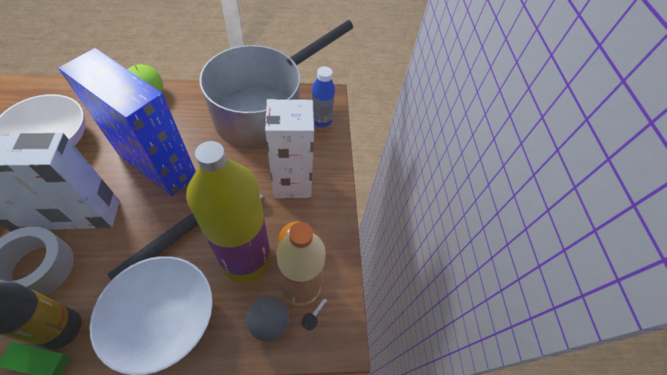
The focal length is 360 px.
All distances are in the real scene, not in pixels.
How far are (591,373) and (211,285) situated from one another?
1.625 metres

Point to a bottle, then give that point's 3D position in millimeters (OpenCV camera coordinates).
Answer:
[229, 213], at (-123, 31, 434)

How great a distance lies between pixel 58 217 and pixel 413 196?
0.691 m

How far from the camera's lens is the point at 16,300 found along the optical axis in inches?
17.73

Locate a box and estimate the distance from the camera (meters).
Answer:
[290, 146], 0.591 meters

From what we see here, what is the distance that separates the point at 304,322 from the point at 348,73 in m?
1.985

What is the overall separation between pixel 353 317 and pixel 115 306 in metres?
0.379

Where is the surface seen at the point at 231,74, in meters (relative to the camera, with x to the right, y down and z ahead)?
(-0.233, -0.256, 0.829)

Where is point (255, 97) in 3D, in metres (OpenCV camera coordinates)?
(-0.184, -0.214, 0.864)

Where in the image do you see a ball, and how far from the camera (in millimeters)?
(267, 318), 539 millimeters

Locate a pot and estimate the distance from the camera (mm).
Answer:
[253,85], 881 mm

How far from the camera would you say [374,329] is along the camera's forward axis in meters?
1.285

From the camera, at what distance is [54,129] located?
0.771m

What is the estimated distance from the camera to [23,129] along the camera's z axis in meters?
0.748

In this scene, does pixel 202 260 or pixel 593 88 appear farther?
pixel 202 260

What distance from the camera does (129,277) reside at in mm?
584

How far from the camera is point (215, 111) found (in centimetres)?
71.7

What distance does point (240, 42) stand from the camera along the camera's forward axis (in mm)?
2227

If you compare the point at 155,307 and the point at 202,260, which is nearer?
the point at 155,307

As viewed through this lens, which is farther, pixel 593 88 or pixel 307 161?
pixel 307 161

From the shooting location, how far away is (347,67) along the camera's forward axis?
236.6 centimetres
